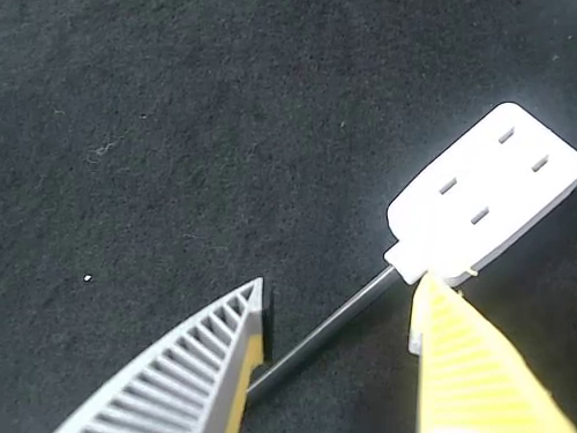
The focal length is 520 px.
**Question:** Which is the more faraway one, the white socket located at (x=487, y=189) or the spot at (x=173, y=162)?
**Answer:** the spot at (x=173, y=162)

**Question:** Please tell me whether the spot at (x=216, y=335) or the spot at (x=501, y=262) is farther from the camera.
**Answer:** the spot at (x=501, y=262)

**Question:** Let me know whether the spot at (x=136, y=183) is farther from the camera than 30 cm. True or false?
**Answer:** false

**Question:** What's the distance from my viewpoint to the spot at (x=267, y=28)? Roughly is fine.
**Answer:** 20 cm

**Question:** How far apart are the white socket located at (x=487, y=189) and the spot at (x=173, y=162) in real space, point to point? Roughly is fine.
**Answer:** 11 cm

